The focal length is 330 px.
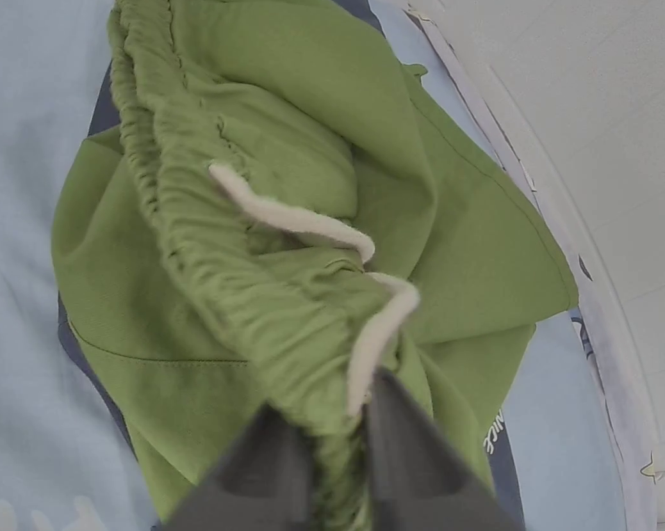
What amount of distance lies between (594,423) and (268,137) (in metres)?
0.377

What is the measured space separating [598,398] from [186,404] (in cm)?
37.7

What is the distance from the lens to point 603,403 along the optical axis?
285 mm

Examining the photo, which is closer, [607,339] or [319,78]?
[319,78]

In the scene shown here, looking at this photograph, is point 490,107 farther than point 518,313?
Yes

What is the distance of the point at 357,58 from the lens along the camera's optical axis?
0.138 meters

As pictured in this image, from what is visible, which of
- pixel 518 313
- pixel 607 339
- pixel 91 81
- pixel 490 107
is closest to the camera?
pixel 91 81

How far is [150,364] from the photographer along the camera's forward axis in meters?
0.095

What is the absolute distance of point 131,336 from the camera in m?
0.093

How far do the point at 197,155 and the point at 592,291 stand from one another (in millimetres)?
390

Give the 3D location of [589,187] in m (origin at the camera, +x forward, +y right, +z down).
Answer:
(0.294, 0.276, -0.072)

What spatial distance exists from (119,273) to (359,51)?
14.2cm

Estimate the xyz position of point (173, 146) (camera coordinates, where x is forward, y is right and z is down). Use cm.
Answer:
(8.9, -4.8, -3.4)

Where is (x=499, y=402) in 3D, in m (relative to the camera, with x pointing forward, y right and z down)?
(0.203, 0.108, 0.094)

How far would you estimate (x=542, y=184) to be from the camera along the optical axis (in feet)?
1.099

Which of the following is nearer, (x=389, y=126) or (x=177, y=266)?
(x=177, y=266)

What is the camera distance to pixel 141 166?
0.088 metres

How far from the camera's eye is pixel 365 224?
152 millimetres

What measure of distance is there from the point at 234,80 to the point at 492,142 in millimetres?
327

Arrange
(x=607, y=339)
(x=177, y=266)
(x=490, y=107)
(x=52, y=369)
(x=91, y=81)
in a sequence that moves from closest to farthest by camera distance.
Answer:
(x=177, y=266) < (x=52, y=369) < (x=91, y=81) < (x=607, y=339) < (x=490, y=107)

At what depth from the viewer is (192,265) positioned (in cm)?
8.4

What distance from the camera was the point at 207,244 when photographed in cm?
8.7

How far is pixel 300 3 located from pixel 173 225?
0.137m
